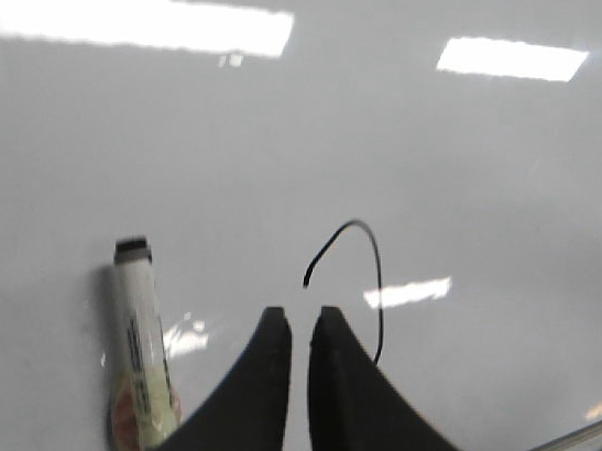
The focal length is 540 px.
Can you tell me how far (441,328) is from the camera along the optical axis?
1.143 ft

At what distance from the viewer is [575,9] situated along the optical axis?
0.47 meters

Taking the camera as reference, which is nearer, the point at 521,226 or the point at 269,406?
the point at 269,406

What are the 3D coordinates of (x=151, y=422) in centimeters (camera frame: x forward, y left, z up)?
(22.8, 6.1, -8.0)

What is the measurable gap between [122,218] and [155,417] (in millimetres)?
88

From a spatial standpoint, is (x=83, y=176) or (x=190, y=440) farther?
(x=83, y=176)

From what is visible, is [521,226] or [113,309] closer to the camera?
[113,309]

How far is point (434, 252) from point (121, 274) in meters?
0.20

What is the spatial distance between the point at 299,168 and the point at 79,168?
0.12 metres

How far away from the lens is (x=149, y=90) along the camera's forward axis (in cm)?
26.4

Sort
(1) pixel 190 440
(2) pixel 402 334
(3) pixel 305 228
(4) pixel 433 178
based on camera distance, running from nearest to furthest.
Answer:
(1) pixel 190 440 < (3) pixel 305 228 < (2) pixel 402 334 < (4) pixel 433 178

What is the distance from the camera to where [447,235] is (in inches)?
14.17

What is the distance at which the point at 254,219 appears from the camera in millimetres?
288

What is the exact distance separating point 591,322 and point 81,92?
1.306 feet

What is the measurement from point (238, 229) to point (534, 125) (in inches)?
10.53

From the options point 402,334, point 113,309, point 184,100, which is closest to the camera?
point 113,309

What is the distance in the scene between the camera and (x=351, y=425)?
0.07 m

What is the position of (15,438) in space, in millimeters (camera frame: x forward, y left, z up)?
(224, 113, -84)

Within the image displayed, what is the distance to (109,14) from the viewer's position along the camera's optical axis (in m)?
0.26

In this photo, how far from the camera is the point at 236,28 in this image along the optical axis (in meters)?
0.29

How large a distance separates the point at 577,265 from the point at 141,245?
34.3 cm

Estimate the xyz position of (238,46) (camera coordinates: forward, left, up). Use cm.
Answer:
(29.1, 3.4, 9.8)

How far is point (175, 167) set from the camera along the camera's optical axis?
0.27 meters
